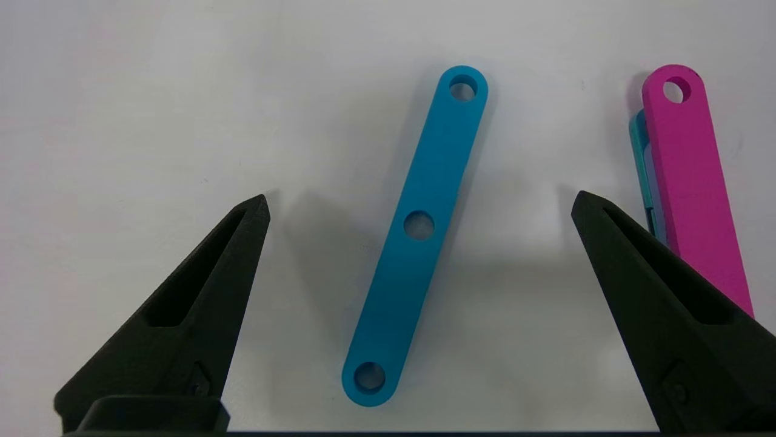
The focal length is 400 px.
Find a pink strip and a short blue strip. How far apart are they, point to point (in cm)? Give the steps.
Pink strip: pixel (691, 182), depth ≈ 12.9 cm
Short blue strip: pixel (418, 233), depth ≈ 13.6 cm
Gap in the image plane ≈ 9.2 cm
Depth gap = 13.6 − 12.9 = 0.7 cm
Straight-line distance = √(gap in the image plane² + depth gap²) = √(9.2² + 0.7²) = 9.2 cm
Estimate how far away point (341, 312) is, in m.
0.13
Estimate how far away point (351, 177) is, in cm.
14.2
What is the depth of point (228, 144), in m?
0.14
